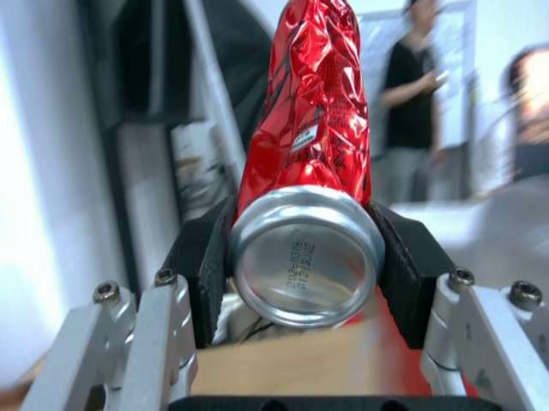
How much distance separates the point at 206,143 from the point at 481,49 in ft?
7.93

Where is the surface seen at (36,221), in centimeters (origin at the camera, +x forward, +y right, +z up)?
(56.7, -49.4, -2.2)

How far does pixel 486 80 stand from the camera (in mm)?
2363

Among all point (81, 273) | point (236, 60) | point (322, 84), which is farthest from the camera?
point (236, 60)

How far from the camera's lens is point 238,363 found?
1.878 ft

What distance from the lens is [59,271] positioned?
609 mm

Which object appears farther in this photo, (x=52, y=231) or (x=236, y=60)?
(x=236, y=60)

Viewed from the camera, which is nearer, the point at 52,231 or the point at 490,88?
the point at 52,231

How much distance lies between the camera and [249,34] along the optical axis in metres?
1.08

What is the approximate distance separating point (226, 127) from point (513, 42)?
2.65 m

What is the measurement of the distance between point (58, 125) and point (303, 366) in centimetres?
68.4

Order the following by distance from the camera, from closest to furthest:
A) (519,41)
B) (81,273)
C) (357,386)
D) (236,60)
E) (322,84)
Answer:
(322,84)
(357,386)
(81,273)
(236,60)
(519,41)

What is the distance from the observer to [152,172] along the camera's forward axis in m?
0.98

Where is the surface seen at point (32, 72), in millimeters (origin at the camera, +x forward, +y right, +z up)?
(576, -512, 214)

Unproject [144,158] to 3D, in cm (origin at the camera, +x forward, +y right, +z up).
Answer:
(92.7, -44.2, 12.3)

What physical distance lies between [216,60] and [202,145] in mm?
1498

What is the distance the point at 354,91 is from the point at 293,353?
0.52 metres

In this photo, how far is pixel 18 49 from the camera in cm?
54.8

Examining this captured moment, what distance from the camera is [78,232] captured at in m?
0.68

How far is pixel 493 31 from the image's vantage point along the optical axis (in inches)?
90.28

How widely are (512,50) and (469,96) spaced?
1.406 ft

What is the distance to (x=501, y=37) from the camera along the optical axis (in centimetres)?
230.2

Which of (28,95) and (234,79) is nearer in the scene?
(28,95)
